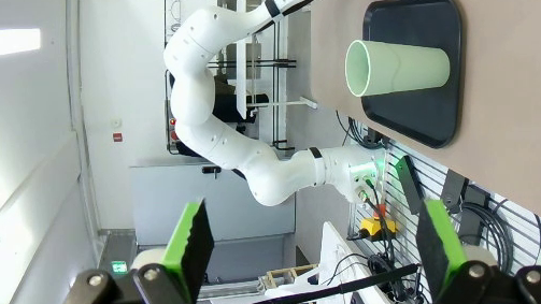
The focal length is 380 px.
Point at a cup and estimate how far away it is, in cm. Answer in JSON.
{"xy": [380, 67], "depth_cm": 55.0}
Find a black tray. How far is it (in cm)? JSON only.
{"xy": [425, 20], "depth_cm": 66.0}
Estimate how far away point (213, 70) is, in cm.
431.1
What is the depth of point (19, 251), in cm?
223.5
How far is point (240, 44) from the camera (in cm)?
364.9
